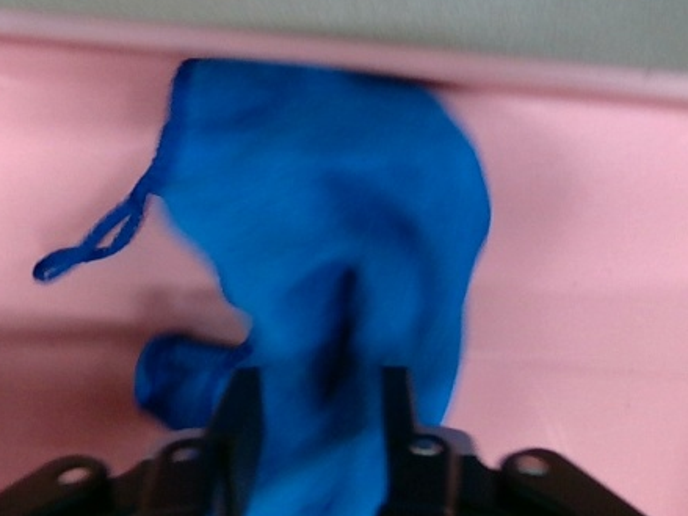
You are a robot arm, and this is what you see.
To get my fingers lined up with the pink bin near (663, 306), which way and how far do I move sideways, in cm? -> 12.8 right
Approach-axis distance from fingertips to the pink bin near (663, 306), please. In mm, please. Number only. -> 66
